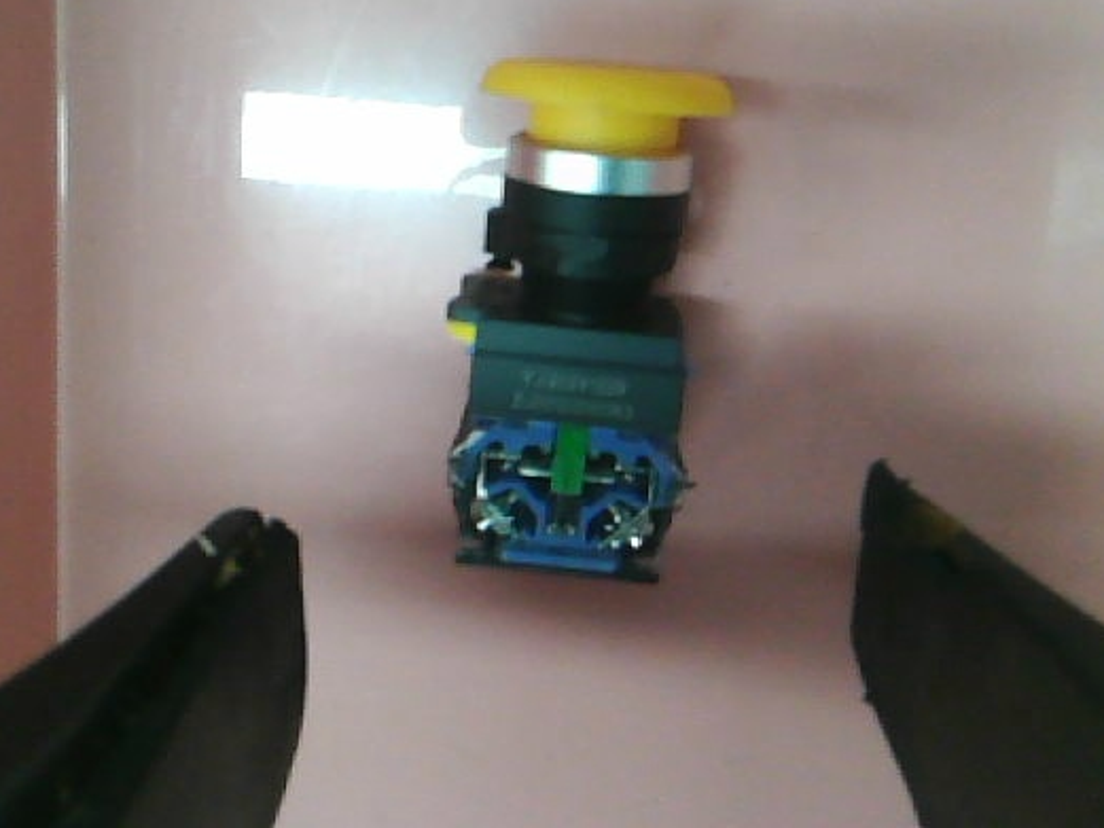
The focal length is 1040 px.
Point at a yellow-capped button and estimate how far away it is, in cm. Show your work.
Location: (592, 106)
Opposite edges: (602, 154), (611, 63)
Apparent span = √((611 - 602)² + (154 - 63)²) = 91 px
Physical span ≈ 1.3 cm
Distance = focal length × physical span / apparent span = 1040 × 1.3 / 91 = 14.9 cm
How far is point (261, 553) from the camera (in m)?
0.10
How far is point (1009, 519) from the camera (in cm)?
19.1
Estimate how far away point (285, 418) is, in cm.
18.9
